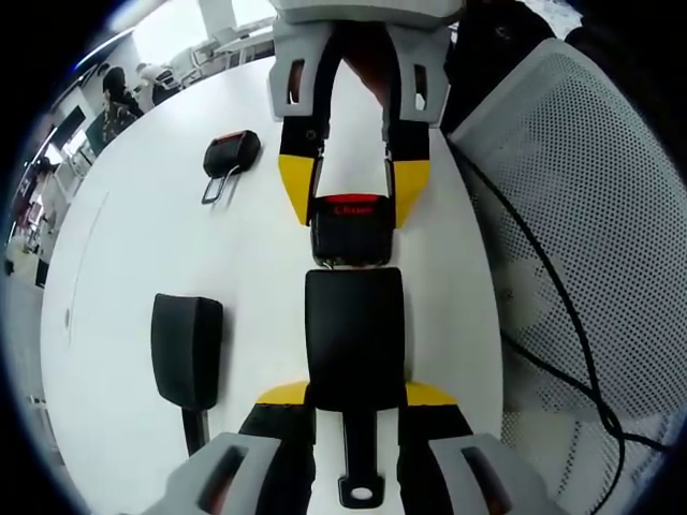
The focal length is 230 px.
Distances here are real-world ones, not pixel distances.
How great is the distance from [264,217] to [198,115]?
297 millimetres

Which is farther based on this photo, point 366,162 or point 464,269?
point 366,162

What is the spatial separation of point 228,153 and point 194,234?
7.7 centimetres

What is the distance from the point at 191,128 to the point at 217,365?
1.100ft

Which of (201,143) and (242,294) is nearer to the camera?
(242,294)

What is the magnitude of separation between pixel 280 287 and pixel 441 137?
0.688 ft

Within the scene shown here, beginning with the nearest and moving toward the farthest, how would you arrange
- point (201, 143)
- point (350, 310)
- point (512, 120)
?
point (350, 310), point (512, 120), point (201, 143)

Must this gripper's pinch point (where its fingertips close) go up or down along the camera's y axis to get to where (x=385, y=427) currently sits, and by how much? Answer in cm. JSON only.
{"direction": "down", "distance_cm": 3.4}

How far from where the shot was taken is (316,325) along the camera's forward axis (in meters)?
0.106

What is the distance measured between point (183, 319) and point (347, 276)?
0.102 metres

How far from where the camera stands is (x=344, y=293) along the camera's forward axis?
109 millimetres

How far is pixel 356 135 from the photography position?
0.192 meters

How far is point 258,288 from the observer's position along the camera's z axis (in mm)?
142

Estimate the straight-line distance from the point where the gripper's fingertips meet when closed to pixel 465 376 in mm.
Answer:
68

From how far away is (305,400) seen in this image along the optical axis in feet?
0.271

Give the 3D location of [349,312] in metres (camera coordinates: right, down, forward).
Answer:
(-0.002, 0.020, 0.107)

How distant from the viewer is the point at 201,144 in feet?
0.673

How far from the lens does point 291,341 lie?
0.130m

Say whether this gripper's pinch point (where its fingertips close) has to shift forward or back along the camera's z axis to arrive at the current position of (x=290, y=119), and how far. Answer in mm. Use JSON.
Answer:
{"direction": "back", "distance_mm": 19}

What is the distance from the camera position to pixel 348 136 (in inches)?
7.55

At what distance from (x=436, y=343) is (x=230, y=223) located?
0.173 metres

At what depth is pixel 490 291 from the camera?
13.8 centimetres

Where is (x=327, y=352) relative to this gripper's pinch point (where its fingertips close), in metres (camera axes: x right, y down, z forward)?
(-0.015, -0.020, -0.014)

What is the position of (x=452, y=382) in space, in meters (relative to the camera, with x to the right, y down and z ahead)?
(0.061, 0.069, 0.119)

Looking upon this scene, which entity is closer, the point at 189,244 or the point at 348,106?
the point at 189,244

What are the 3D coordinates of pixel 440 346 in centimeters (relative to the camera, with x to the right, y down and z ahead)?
(5.4, 4.6, 12.7)

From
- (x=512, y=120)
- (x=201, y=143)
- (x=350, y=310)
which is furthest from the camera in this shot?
(x=201, y=143)
